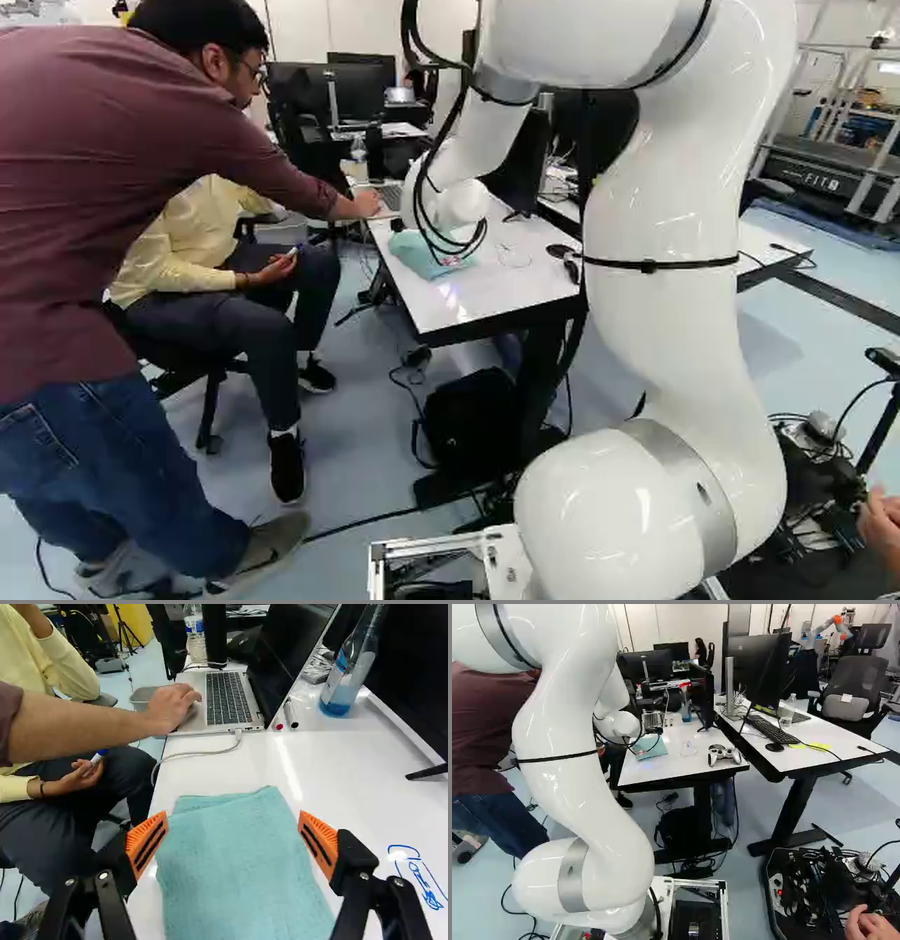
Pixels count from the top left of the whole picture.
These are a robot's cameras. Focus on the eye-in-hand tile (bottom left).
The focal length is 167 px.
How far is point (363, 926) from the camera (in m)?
0.08
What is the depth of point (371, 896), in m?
0.10
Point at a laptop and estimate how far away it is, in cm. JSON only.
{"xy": [227, 699], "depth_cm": 44.0}
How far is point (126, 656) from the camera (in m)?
2.94
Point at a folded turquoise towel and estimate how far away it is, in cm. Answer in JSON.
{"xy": [232, 862], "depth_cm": 20.1}
